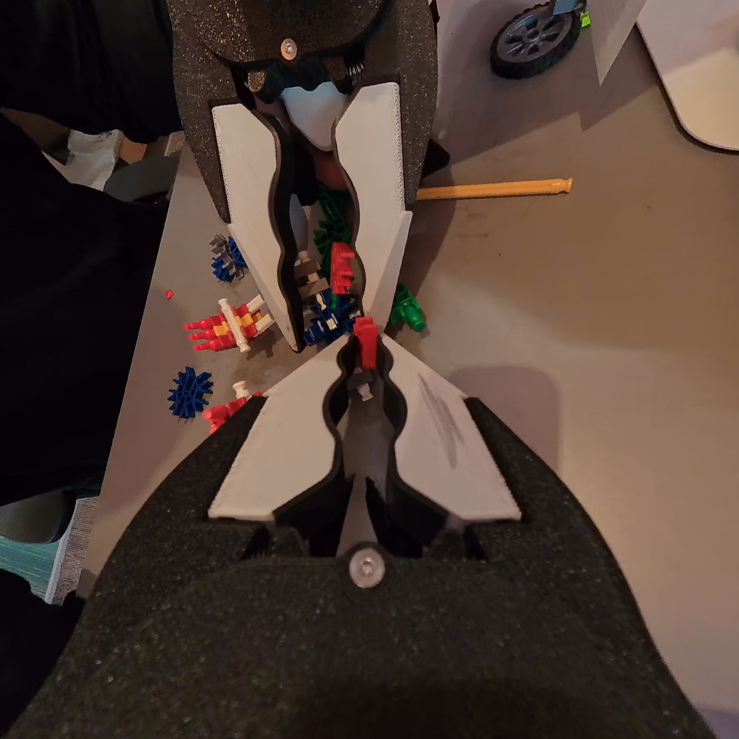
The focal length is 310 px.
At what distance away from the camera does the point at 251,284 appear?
0.232 metres

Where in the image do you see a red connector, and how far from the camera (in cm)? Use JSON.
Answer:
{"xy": [366, 341], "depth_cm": 13.6}

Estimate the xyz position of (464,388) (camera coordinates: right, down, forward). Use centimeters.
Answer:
(4.6, 0.9, 15.1)

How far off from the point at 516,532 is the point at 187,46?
18.5cm

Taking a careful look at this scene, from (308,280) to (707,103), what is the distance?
19.9cm

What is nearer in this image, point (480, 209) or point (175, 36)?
point (175, 36)

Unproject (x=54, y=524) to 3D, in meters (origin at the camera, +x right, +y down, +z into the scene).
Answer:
(-0.407, 0.201, 0.401)

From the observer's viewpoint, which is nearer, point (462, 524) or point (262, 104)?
point (462, 524)

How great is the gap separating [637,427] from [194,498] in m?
0.152

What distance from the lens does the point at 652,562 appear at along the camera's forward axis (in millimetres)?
110

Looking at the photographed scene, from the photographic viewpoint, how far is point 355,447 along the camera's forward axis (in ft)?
0.544

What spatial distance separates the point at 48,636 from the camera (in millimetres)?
191

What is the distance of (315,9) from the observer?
0.332 ft

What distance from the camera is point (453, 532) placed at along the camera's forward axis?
0.197ft

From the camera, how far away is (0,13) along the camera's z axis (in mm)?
213

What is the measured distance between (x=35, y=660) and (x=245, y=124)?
0.307 m

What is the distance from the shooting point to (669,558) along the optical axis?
0.108 meters

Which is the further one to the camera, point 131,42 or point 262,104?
point 131,42
